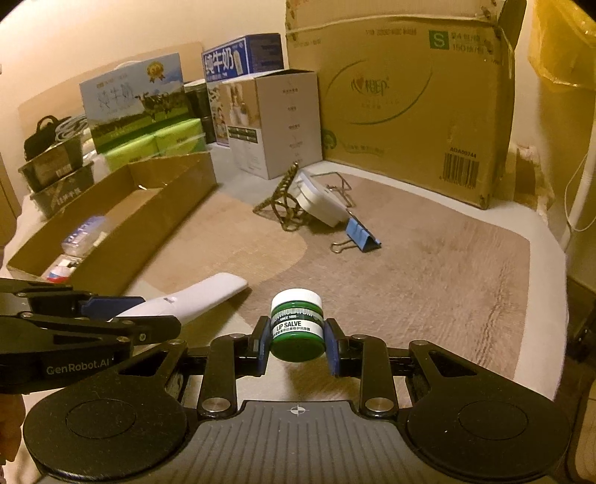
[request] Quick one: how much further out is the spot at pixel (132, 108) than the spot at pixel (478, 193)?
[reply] 18.9 cm.
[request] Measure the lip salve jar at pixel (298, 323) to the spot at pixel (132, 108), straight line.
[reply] 68.2 cm.
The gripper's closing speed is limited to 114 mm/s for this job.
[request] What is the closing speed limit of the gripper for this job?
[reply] The gripper's closing speed is limited to 114 mm/s.
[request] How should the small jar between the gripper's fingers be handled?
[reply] It should be held upright with a gentle but steady grip so that it does not slip out of the fingers.
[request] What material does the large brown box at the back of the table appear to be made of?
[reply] The large brown box appears to be made of cardboard.
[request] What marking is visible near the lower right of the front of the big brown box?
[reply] A barcode is printed near the lower right of the box's front.
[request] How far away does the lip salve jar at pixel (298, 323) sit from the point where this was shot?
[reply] 12.3 cm.
